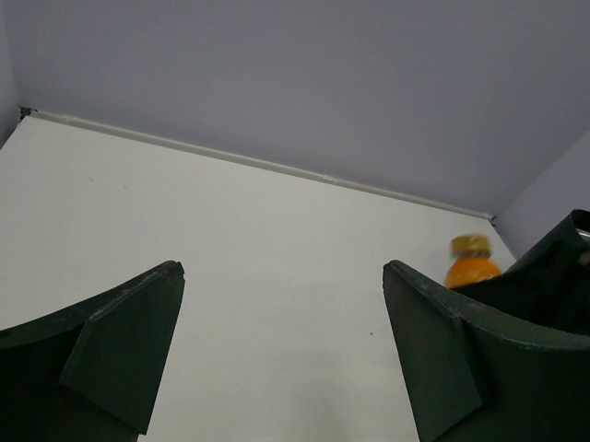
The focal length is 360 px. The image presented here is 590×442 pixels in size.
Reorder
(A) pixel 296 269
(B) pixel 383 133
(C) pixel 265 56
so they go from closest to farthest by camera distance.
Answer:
(A) pixel 296 269, (C) pixel 265 56, (B) pixel 383 133

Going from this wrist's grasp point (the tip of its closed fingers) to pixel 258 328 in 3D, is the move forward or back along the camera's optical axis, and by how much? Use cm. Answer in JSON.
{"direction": "forward", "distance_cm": 35.2}

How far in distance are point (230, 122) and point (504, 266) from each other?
730 millimetres

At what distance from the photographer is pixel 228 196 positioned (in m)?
0.673

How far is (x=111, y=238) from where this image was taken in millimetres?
513

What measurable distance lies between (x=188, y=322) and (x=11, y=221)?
27.3 centimetres

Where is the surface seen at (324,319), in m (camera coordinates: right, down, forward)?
(0.041, 0.143, 0.556)

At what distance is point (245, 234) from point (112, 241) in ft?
0.676

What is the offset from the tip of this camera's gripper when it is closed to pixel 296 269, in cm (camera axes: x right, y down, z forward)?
(0.4, 5.6, 45.8)

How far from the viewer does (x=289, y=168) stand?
820 mm

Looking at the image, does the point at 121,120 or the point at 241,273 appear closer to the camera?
the point at 241,273

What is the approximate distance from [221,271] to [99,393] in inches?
18.38

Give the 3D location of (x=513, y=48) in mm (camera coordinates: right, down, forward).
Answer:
(423, -350, 700)

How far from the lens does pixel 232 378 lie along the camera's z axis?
1.439 feet

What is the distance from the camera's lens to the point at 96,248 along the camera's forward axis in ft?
1.622

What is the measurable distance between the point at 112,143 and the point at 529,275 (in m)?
0.760

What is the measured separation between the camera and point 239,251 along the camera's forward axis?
58.8 centimetres

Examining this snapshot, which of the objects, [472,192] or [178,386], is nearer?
[178,386]

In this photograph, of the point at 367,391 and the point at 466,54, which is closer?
the point at 367,391

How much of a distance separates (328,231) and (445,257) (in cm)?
29.2

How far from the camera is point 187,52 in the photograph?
2.078 feet

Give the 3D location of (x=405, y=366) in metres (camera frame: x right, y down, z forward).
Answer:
(0.037, 0.049, 0.125)

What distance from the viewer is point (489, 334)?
0.072 metres

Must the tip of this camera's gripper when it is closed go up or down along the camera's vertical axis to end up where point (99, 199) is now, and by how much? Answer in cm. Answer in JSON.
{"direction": "up", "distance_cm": 5.8}

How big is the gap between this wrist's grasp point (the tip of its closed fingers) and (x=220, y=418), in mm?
333

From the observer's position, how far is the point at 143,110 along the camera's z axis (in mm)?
697

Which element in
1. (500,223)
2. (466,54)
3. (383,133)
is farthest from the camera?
(500,223)
